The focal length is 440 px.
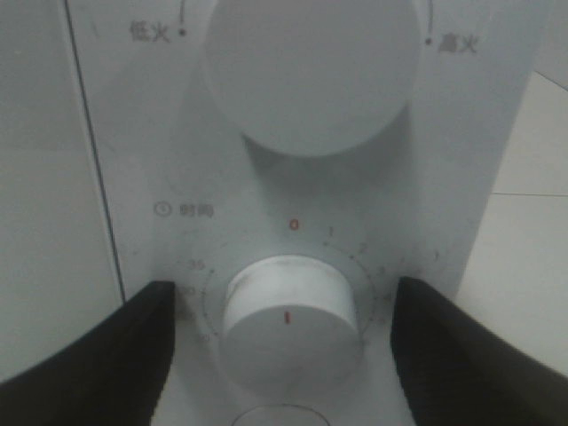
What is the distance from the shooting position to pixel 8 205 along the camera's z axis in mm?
108

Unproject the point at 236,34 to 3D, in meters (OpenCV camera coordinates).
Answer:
(-0.008, -0.026, 0.071)

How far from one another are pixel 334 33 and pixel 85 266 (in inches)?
3.46

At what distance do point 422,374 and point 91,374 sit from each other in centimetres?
7.0

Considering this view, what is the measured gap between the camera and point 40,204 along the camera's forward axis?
107mm

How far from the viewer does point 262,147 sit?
9.9cm

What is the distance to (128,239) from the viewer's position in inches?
4.43

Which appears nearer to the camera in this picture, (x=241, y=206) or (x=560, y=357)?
(x=241, y=206)

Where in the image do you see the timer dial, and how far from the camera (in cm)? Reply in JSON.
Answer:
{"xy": [289, 323], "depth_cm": 10.5}

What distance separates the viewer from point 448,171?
0.103 meters

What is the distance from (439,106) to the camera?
0.095m

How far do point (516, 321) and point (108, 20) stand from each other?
10.97 inches

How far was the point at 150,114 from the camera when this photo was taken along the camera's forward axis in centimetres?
9.6

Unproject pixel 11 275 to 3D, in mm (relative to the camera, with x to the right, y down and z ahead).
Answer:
(-72, 21, 119)

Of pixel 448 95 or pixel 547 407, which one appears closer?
pixel 547 407

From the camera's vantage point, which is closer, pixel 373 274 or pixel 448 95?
pixel 448 95

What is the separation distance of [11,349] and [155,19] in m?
0.108

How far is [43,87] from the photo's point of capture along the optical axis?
3.66 inches
